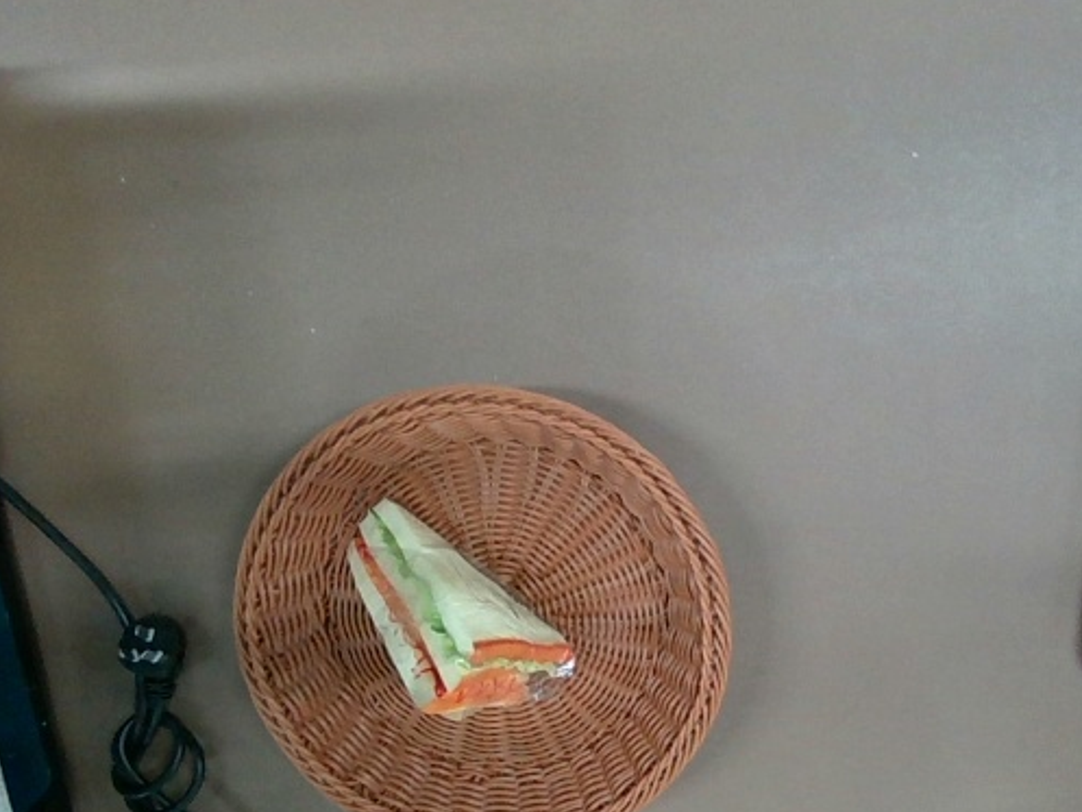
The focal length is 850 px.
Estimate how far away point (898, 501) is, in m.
0.532
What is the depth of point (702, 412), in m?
0.521
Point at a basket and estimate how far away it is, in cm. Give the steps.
Pixel: (545, 495)
Endpoints: (236, 619), (730, 619)
Apparent size = 730 − 236 = 494 px
Actual size ≈ 28.8 cm
Distance from the camera = focal length × actual size / apparent size = 850 × 28.8 / 494 = 49.6 cm
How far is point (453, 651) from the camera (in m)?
0.436
